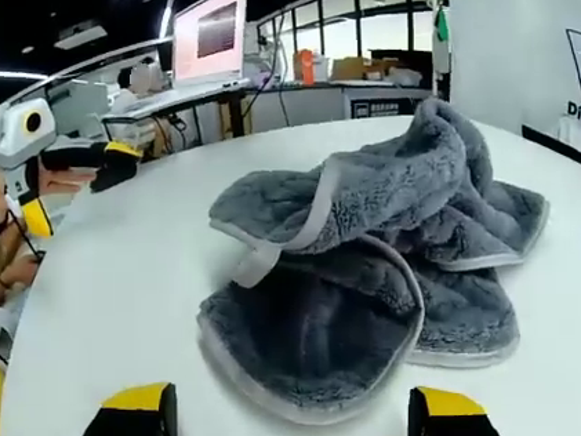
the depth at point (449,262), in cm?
It's roughly 18.2cm from the lens.
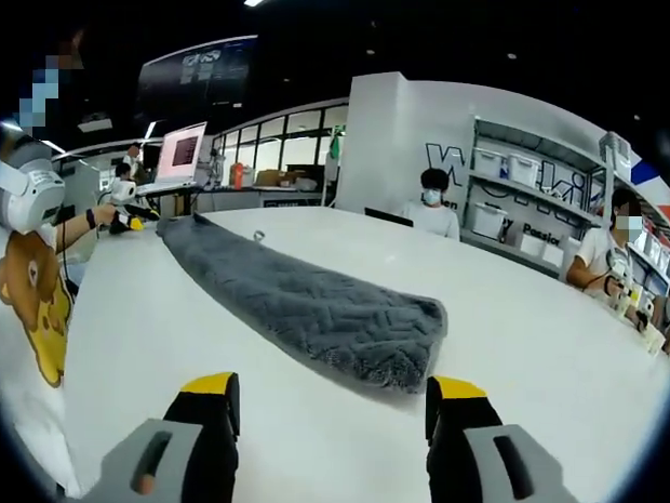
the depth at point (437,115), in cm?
It's roughly 214.8cm from the lens.
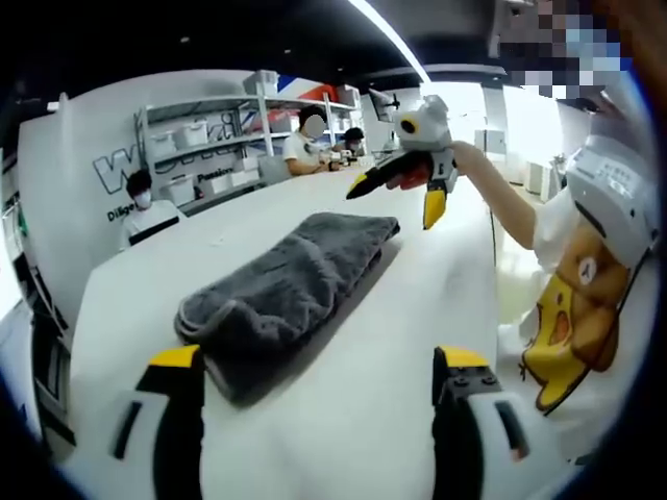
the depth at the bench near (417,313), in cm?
It's roughly 22.3cm from the lens.
